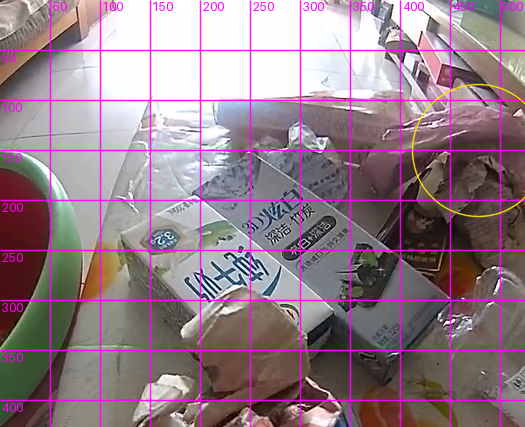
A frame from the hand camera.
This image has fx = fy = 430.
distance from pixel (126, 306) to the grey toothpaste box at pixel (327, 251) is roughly 114 mm
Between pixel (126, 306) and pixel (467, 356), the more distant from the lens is pixel (126, 306).
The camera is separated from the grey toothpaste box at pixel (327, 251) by 211 mm.
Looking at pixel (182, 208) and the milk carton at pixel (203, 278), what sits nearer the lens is the milk carton at pixel (203, 278).
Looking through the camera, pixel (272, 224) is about 225 mm away.
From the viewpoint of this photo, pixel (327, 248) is 212 mm away.
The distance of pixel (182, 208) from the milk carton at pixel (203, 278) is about 53 mm.
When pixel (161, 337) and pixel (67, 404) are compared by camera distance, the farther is pixel (161, 337).
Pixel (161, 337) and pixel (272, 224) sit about 83 mm from each other.
